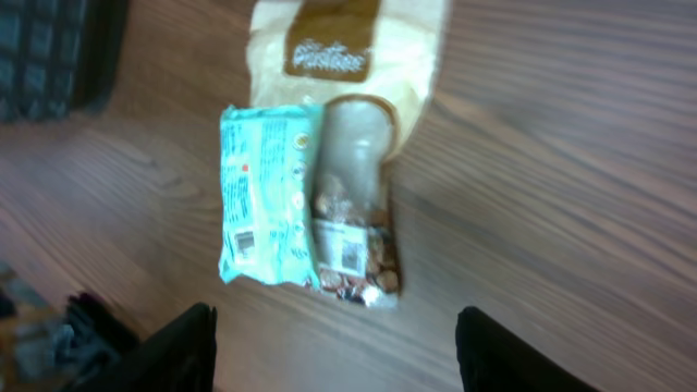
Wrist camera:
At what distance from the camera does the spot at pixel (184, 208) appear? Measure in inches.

14.0

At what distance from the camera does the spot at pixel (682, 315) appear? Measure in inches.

8.1

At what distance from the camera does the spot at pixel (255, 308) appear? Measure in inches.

13.0

